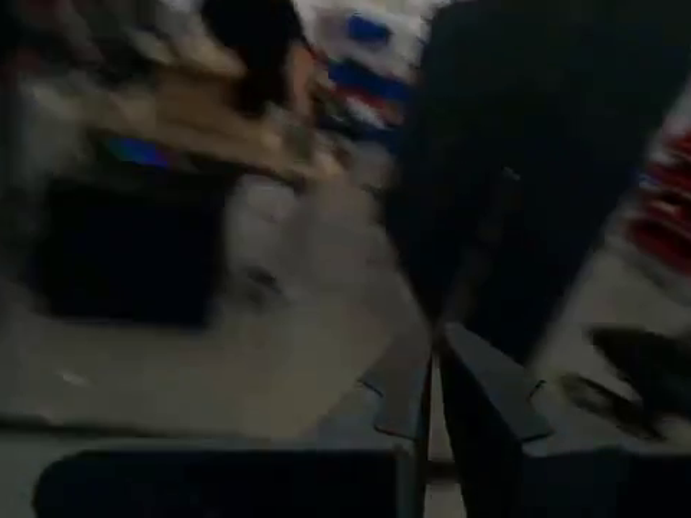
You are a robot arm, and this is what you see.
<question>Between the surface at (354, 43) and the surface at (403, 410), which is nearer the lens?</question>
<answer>The closer one is the surface at (403, 410).</answer>
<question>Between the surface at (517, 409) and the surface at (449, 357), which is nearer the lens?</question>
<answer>The closer one is the surface at (517, 409).</answer>
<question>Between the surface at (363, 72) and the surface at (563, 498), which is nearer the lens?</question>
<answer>The closer one is the surface at (563, 498).</answer>
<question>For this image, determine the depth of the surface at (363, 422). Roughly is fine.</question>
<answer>0.06 metres.</answer>
